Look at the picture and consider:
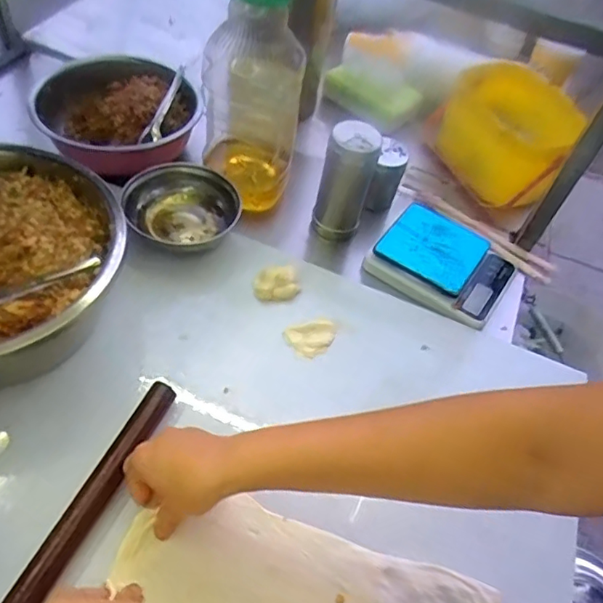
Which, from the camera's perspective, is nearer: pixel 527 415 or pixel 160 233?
pixel 527 415

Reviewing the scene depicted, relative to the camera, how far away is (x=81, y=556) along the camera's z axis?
17.69 inches

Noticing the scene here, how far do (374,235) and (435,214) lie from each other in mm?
95

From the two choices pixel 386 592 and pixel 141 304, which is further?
pixel 141 304

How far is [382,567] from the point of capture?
48.1cm

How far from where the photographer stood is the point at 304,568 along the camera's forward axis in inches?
18.67

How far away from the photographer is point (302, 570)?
473mm

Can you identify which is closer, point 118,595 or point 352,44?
point 118,595

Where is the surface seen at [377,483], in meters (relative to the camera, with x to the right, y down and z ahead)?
(0.054, 0.130, 0.395)

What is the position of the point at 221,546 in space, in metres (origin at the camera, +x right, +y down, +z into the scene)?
(-0.069, 0.210, 0.475)

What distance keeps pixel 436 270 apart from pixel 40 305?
1.492 feet

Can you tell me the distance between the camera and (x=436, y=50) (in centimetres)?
89.8

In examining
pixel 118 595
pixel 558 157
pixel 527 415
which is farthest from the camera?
pixel 558 157

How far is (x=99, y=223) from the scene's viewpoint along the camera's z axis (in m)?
0.58

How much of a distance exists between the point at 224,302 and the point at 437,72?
0.51 metres

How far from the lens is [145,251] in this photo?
0.67 m

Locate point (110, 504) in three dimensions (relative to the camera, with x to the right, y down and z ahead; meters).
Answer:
(-0.164, 0.174, 0.476)

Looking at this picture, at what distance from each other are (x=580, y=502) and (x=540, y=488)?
0.076ft

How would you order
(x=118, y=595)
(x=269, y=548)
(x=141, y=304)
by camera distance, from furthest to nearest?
(x=141, y=304) > (x=269, y=548) > (x=118, y=595)

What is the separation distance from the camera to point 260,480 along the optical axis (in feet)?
1.36

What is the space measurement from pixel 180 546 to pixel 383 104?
71.8 centimetres

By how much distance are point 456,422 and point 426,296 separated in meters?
0.34

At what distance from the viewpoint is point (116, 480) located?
19.06 inches
